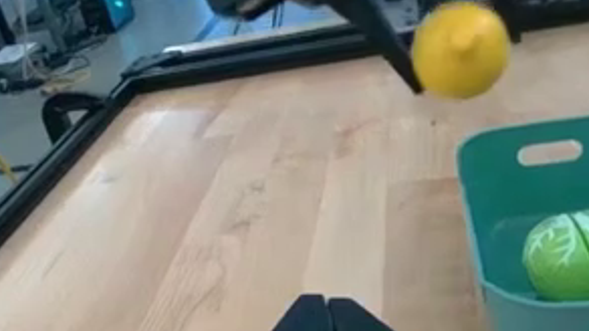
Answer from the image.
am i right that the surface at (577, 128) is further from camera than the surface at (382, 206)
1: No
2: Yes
1: No
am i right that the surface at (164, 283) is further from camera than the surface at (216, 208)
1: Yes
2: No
2: No
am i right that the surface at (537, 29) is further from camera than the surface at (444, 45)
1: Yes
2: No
1: Yes
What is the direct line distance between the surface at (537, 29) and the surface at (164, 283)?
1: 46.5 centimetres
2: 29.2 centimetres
1: 46.5 centimetres
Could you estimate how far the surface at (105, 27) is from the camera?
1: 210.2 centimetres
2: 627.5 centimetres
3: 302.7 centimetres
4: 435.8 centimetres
4: 435.8 centimetres
